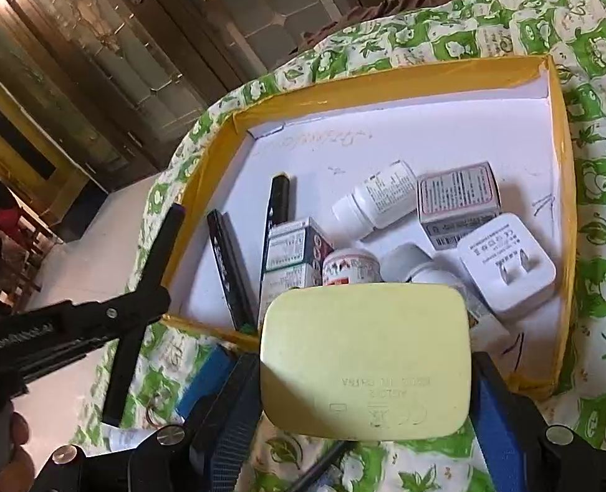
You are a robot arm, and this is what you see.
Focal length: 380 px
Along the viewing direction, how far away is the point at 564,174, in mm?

Approximately 179 mm.

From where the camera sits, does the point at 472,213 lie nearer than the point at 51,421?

Yes.

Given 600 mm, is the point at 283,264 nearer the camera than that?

Yes.

